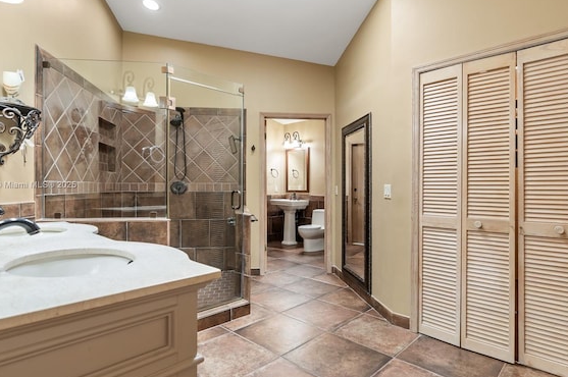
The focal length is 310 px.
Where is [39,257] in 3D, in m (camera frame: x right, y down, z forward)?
(-0.85, 0.24, 1.06)

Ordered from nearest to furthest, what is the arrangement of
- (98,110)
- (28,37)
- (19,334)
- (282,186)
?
(19,334) → (28,37) → (98,110) → (282,186)

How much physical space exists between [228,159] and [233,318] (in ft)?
5.01

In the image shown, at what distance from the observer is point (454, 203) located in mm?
2163

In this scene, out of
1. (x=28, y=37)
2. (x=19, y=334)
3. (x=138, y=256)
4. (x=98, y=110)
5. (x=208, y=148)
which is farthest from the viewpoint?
(x=208, y=148)

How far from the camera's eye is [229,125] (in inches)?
127

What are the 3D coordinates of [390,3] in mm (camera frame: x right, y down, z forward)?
(822, -1444, 2456)

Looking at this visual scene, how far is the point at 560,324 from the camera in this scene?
6.02 feet

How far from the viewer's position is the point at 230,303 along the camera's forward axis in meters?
2.55

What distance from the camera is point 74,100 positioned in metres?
2.37

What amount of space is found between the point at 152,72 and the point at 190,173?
997 mm

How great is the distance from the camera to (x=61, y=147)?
221 cm

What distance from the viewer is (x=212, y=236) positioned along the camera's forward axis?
10.2 feet

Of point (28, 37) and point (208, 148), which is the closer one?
point (28, 37)

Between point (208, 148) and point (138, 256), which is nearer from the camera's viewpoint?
point (138, 256)

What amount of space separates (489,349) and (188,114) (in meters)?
3.09

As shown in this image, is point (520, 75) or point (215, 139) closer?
point (520, 75)

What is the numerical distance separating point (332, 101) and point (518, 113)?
2269 millimetres

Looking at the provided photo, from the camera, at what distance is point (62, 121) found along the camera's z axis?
7.26 ft

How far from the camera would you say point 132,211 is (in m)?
2.64

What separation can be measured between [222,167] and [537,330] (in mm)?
2713

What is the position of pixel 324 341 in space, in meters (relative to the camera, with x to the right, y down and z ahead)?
(0.28, 1.06, 2.18)

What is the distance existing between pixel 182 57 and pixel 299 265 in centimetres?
296
